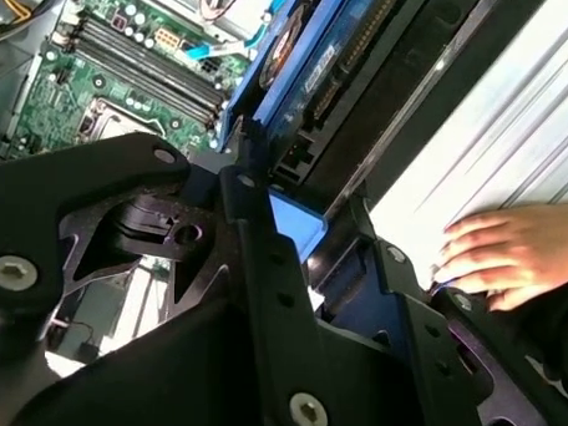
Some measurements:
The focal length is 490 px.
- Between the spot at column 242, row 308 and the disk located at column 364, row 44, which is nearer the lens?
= spot at column 242, row 308
